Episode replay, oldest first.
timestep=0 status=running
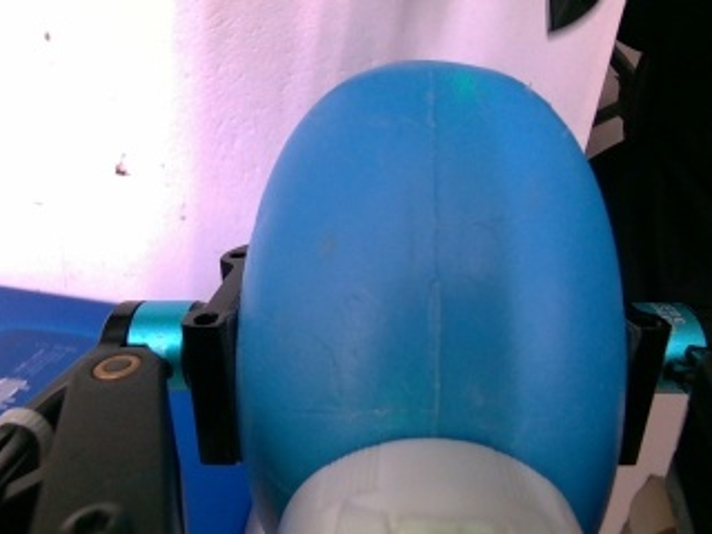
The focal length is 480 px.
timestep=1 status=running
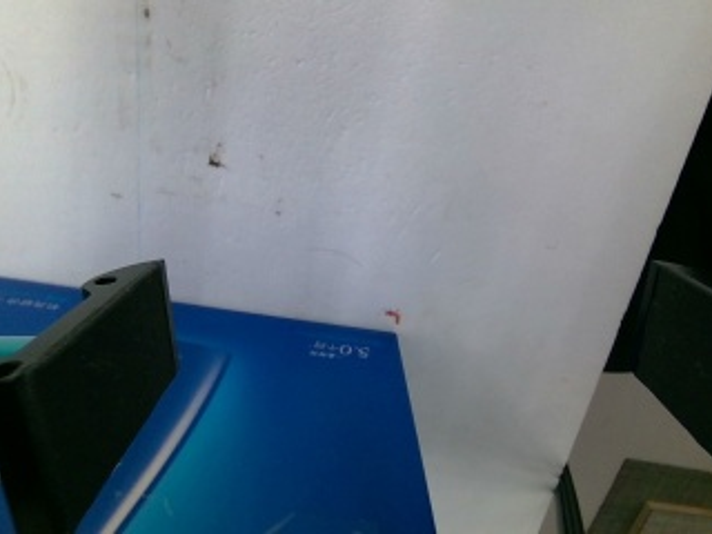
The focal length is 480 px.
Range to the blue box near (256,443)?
Approximately 0.190 m.

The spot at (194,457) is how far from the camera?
Somewhere near 0.179 m.

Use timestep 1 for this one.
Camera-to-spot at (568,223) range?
Roughly 0.278 m from the viewpoint.

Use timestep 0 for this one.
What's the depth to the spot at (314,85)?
Roughly 0.258 m.

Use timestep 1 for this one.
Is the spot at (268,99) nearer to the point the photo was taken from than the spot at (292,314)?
yes

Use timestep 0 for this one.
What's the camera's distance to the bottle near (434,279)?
Roughly 0.067 m.

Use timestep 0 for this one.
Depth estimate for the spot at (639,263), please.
It's roughly 0.351 m from the lens.

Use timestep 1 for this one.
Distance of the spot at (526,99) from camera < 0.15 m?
no

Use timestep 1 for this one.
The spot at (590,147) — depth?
0.264 m.

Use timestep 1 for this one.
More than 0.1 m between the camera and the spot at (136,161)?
yes

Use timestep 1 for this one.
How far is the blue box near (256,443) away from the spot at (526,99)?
Somewhere around 0.214 m.

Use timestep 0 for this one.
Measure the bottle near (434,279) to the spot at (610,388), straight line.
Roughly 0.030 m.

